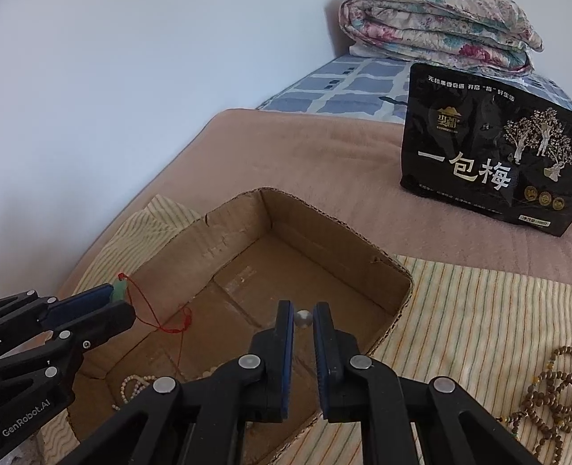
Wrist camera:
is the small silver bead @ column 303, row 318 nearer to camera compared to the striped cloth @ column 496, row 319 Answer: yes
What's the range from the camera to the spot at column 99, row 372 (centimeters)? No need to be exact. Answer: 19 centimeters
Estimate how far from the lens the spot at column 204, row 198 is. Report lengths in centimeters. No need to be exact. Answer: 36 centimeters
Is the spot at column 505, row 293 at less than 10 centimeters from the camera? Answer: no
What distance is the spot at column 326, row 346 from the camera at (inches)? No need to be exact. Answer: 3 inches
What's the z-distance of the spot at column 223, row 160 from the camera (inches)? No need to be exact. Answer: 16 inches
